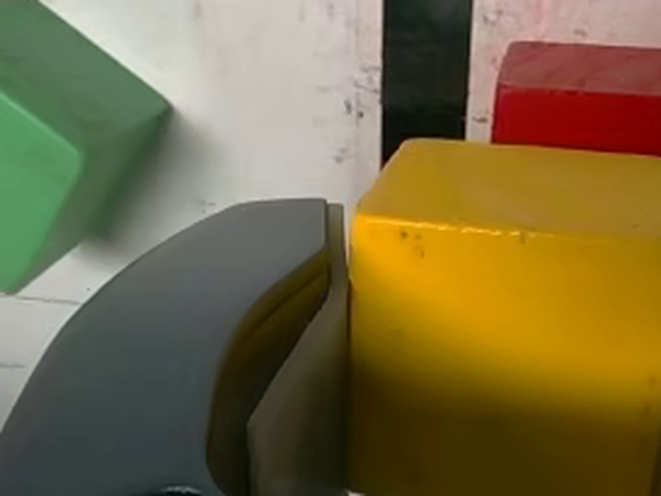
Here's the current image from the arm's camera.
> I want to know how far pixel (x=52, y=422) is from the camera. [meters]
0.083
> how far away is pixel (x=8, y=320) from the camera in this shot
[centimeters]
24.1
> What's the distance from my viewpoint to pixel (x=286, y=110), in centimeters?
20.4
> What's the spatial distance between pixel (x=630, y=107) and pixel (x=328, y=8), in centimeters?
7.0
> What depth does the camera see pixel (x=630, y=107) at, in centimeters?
15.0
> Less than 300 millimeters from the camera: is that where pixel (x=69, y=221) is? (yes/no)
Yes.
